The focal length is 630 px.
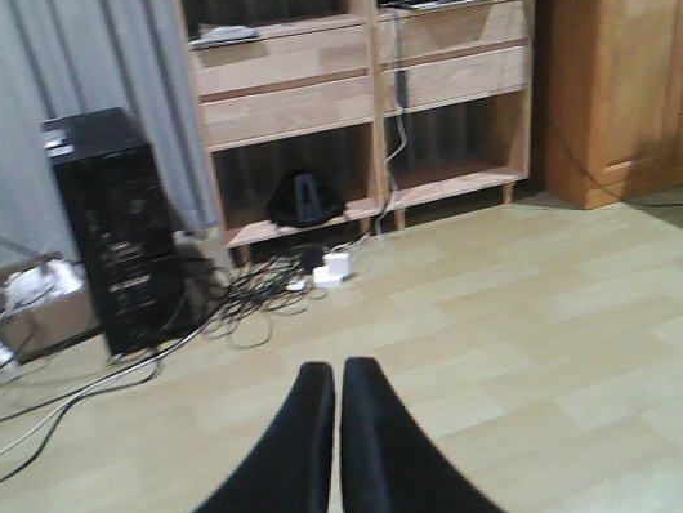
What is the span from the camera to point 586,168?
7.582ft

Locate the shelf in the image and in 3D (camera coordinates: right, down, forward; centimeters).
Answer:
(281, 84), at (-18.7, -54.1, 199.0)

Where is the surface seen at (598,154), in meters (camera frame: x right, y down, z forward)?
(0.920, -0.368, 2.289)

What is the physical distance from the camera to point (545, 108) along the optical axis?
243.6cm

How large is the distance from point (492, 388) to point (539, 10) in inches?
58.16

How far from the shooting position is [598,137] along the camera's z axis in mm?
2258

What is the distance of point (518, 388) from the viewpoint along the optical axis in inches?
60.60

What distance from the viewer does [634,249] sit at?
2077mm

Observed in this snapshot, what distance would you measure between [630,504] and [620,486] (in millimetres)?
45

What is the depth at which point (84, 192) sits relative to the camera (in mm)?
1628

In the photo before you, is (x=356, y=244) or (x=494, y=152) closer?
(x=356, y=244)

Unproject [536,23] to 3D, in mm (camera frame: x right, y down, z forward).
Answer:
(718, -857, 2344)

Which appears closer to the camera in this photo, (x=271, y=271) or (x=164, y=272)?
(x=164, y=272)

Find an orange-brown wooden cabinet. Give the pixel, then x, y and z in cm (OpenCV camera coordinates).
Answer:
[610, 79], at (91.3, -60.3, 217.2)

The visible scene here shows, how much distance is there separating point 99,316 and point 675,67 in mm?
2081

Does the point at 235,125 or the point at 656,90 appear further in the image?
the point at 656,90

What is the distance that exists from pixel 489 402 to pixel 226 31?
1.282 m

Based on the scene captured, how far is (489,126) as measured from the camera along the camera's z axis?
2.624 meters

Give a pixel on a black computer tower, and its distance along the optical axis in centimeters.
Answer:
[115,226], 170.3 centimeters

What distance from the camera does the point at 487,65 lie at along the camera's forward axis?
2.185m
